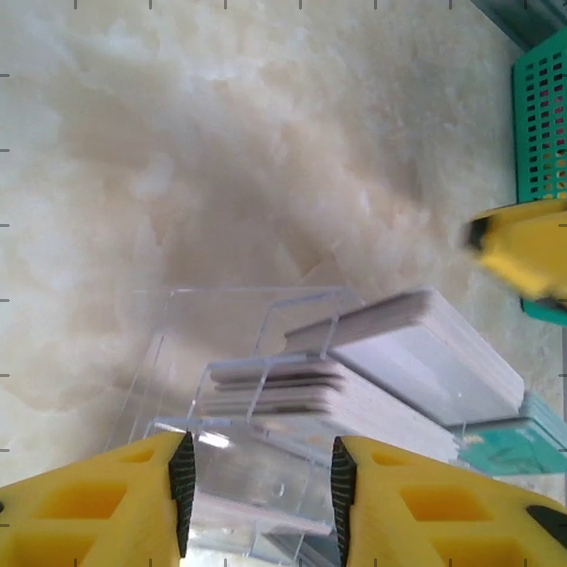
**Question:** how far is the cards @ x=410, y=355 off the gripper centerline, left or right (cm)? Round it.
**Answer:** 4 cm to the right

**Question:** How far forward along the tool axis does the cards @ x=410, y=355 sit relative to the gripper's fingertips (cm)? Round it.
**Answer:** 5 cm

